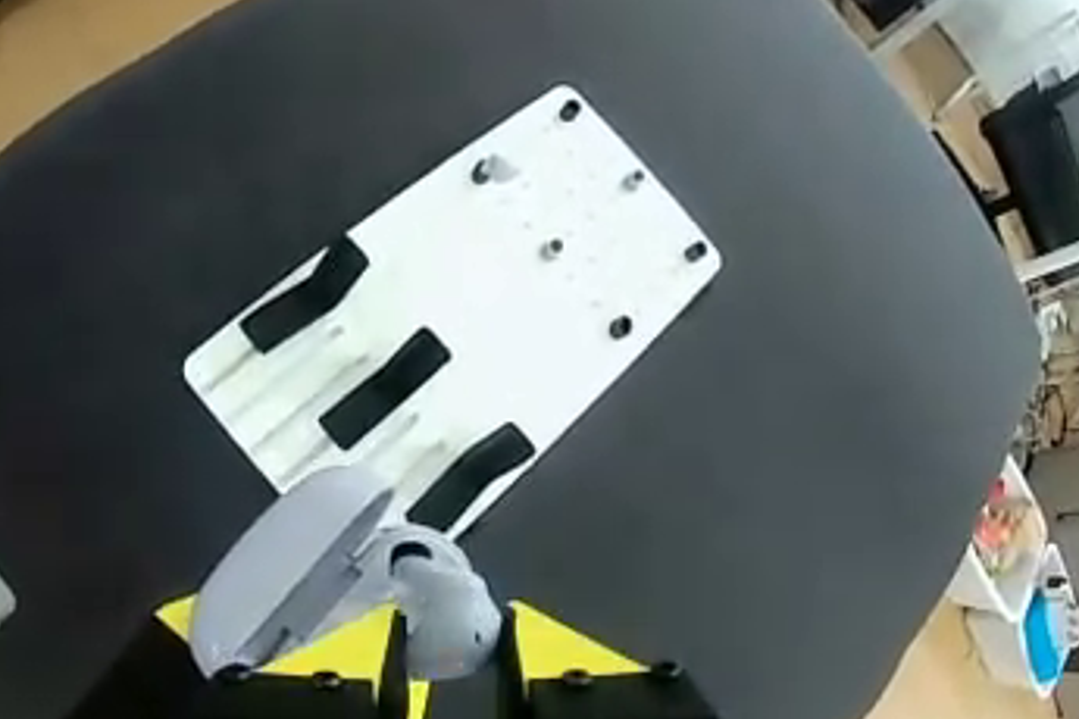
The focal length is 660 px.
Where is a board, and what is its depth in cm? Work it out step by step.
Position in the image: (514, 273)
Endpoints: (368, 217), (554, 440)
Apparent size = sqrt((554 - 368)**2 + (440 - 217)**2) = 290 px
Actual size ~ 15.9 cm
Depth = focal length * actual size / apparent size = 660 * 15.9 / 290 = 36.2 cm
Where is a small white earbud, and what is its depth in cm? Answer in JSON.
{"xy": [445, 576], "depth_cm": 11.4}
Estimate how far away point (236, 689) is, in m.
0.079
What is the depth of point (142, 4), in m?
1.113
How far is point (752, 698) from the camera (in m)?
0.367
